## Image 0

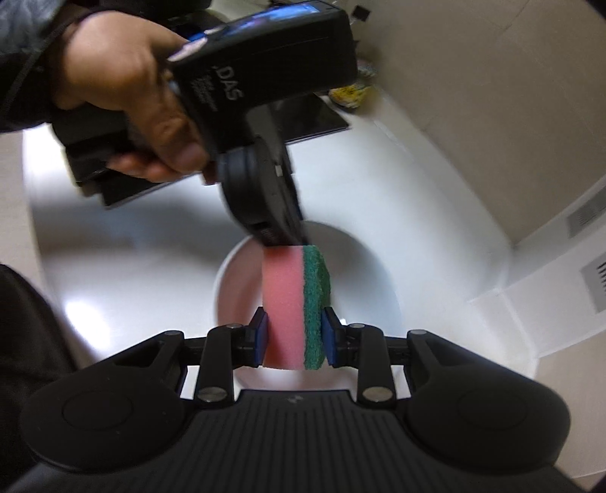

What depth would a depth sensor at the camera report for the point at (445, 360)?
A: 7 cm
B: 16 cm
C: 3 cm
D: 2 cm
A
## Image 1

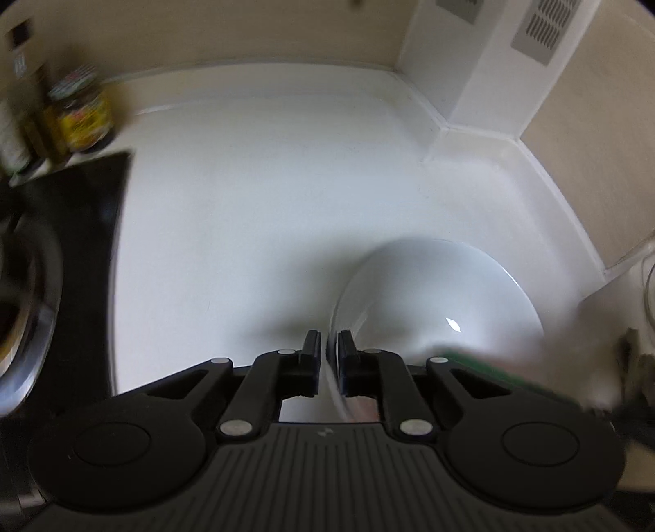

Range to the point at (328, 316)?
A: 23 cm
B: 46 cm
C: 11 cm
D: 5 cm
A
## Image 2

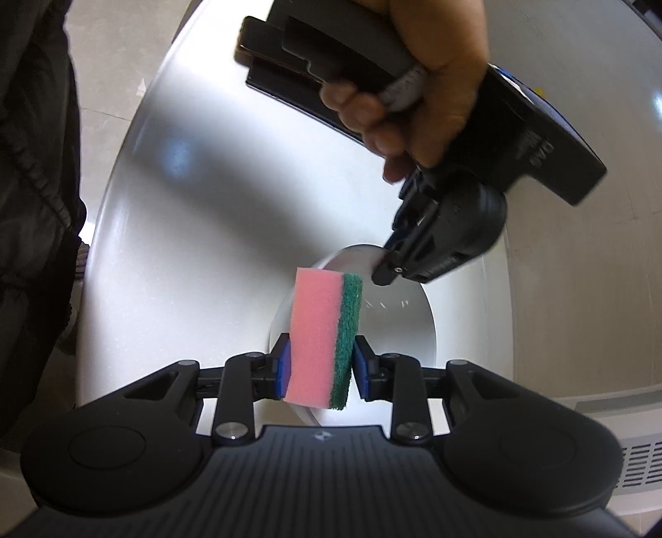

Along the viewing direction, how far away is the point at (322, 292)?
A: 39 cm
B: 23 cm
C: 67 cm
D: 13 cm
D
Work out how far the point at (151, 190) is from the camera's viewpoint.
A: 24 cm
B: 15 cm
A
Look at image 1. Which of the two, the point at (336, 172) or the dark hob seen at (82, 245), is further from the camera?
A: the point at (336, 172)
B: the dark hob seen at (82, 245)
A
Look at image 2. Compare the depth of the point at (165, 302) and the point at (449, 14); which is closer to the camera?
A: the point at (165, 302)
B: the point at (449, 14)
B
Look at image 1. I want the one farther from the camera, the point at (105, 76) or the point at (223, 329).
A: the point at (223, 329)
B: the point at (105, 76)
B
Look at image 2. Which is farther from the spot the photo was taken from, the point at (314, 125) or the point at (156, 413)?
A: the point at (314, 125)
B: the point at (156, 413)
A
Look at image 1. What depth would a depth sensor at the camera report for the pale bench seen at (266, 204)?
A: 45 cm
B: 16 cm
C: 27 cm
C
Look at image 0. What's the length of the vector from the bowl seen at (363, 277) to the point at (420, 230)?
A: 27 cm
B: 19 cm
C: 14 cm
B
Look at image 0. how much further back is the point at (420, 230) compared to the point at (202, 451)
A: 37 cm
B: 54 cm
A
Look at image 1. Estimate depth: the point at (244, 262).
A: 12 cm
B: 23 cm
B
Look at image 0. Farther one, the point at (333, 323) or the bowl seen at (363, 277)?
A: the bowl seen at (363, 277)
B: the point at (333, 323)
A
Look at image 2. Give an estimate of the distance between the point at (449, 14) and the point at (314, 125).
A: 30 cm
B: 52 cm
A
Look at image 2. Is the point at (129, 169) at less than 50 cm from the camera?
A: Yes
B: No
A
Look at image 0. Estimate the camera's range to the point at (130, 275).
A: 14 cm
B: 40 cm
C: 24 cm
C
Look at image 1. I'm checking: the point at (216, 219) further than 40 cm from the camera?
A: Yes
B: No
B
